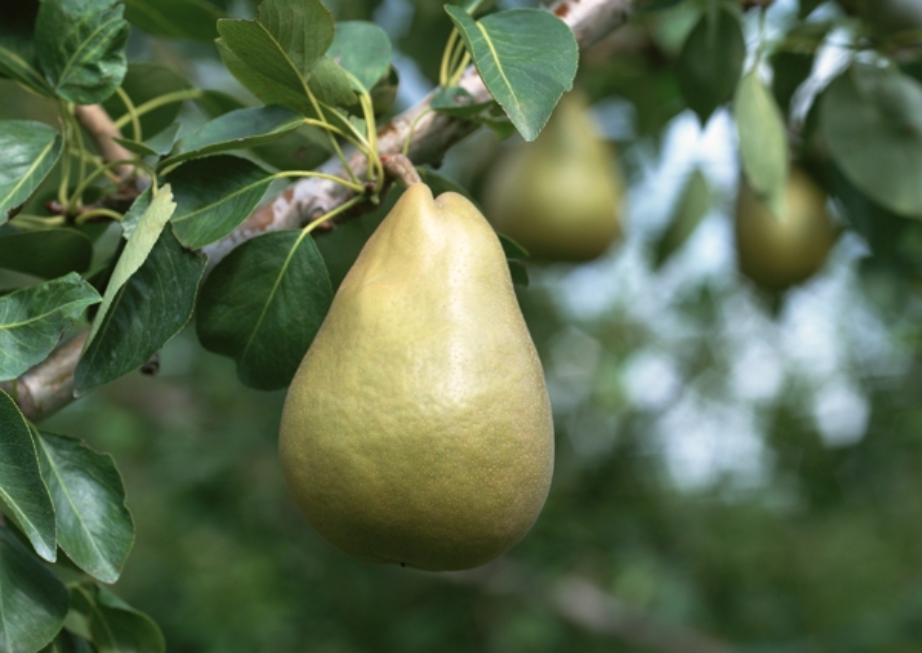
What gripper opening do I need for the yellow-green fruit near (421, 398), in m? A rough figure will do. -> 0.07
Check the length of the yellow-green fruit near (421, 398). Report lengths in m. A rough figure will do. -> 0.10
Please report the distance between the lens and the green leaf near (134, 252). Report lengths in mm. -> 385
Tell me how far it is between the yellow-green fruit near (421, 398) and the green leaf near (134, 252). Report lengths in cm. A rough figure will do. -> 8
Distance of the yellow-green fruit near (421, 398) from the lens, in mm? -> 377
